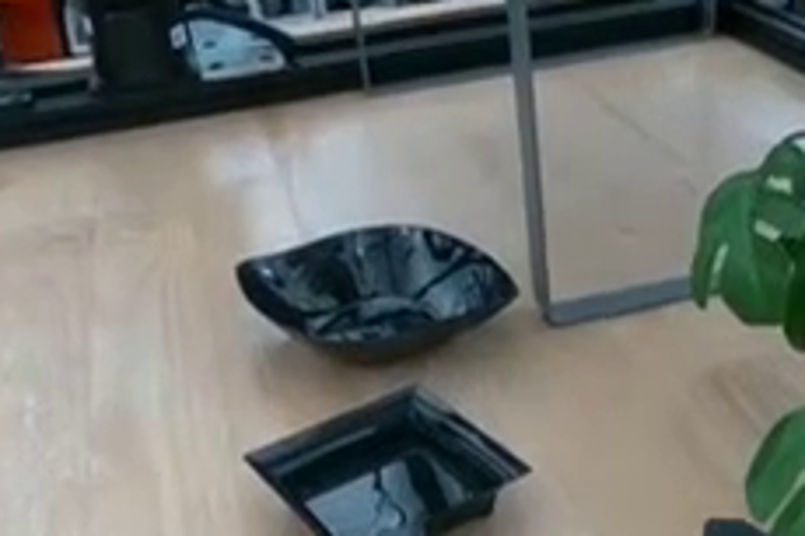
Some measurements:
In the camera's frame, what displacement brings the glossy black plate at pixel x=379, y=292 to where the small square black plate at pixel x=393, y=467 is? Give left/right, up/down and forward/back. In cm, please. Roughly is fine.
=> 1 to the right, 6 down, 8 back
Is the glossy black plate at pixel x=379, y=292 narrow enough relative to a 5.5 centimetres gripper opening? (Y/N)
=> N
